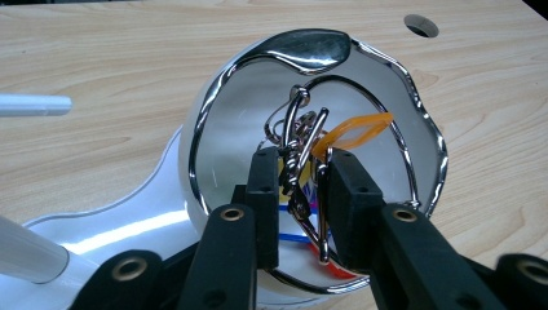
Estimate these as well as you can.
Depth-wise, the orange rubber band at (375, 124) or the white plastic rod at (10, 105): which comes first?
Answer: Pretty sure it's the white plastic rod.
